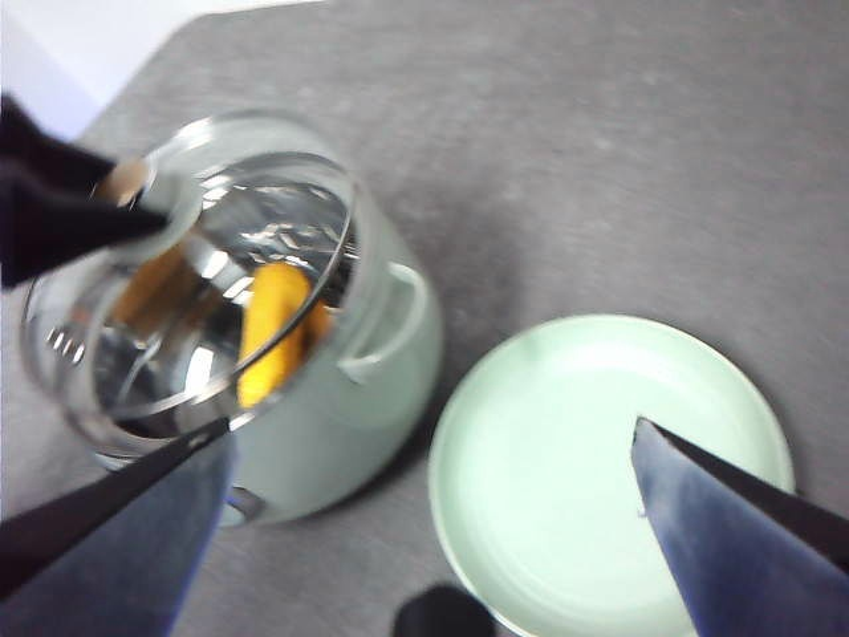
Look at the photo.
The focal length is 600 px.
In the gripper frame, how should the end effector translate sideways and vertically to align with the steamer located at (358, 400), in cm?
To center the steamer located at (358, 400) on the tool axis, the gripper moves 4 cm to the left and 10 cm down.
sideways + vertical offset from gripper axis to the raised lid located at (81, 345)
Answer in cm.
It's 24 cm to the left and 9 cm down.
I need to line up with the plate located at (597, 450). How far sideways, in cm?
10 cm to the right, roughly.
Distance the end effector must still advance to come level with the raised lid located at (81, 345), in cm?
26 cm from the fingertips.
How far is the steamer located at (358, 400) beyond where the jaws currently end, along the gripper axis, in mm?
198 mm in the pointing direction.
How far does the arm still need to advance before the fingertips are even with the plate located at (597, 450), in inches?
8 in ahead.
